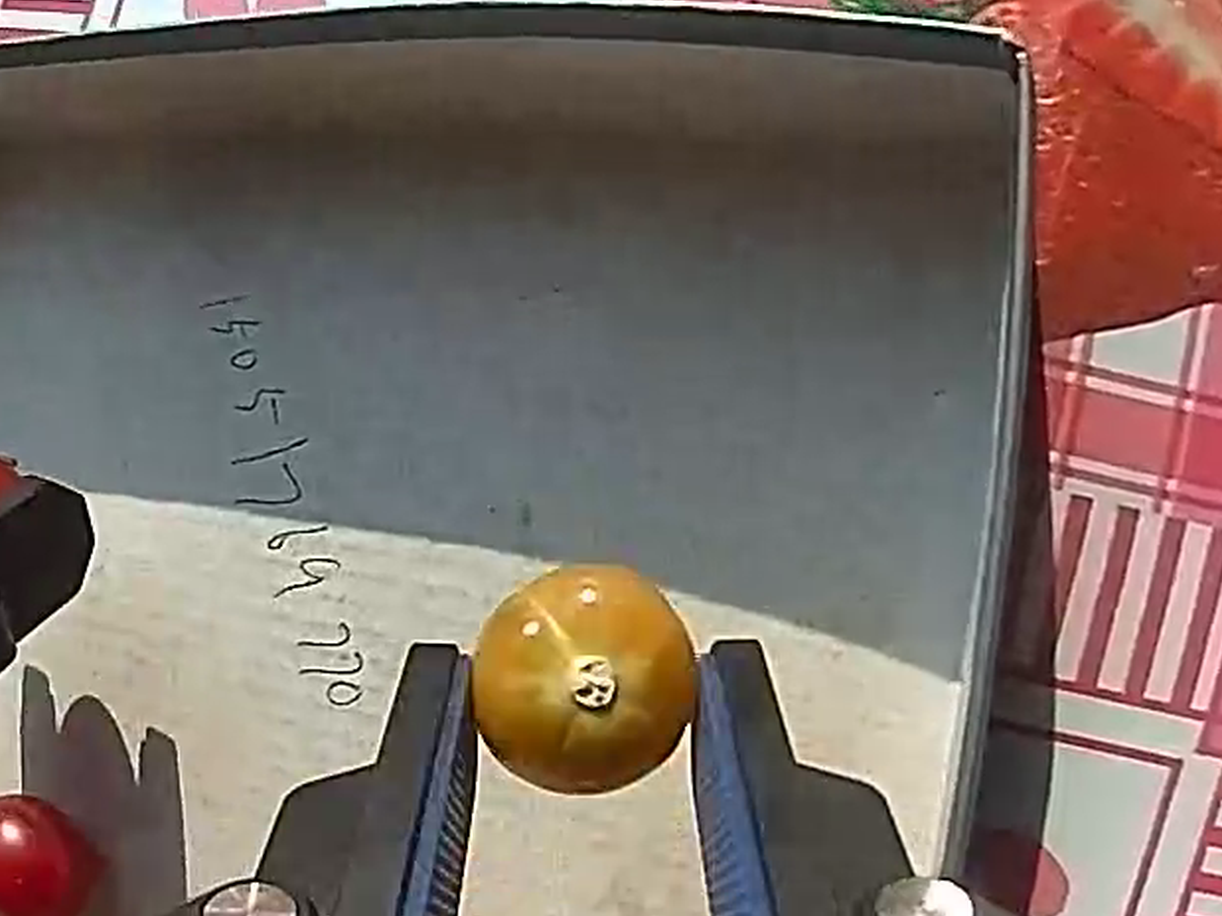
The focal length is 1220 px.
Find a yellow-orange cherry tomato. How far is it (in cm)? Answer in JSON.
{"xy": [589, 654], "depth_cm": 11.3}
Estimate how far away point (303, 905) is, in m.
0.078
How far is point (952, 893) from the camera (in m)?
0.079
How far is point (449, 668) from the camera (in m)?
0.115
